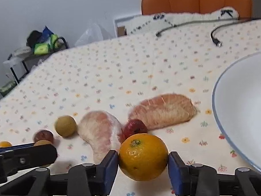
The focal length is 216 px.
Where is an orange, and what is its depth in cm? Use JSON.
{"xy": [144, 157], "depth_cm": 12.8}
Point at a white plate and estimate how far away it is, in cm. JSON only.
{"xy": [230, 132], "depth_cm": 16.3}
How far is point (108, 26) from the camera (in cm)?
174.9
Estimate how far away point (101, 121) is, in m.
0.232
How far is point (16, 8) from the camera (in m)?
1.684
